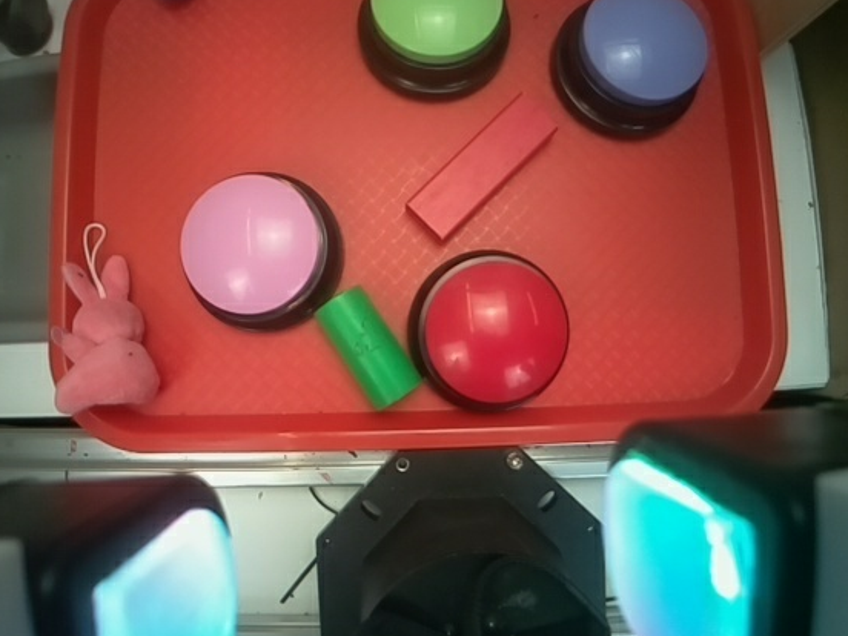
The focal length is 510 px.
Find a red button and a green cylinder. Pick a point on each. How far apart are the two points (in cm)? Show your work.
Red button: pixel (493, 329), depth ~ 25.0 cm
Green cylinder: pixel (367, 346), depth ~ 26.0 cm
Gap in the image plane ~ 6.4 cm
Depth gap = 26.0 - 25.0 = 1.0 cm
Total distance = sqrt(gap in the image plane**2 + depth gap**2) = sqrt(6.4**2 + 1.0**2) = 6.5 cm
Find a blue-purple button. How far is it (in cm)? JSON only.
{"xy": [642, 45], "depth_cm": 25.7}
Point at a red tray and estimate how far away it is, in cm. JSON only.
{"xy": [678, 300], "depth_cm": 28.9}
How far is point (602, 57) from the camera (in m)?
0.259
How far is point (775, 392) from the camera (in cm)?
29.3
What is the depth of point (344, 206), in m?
0.288
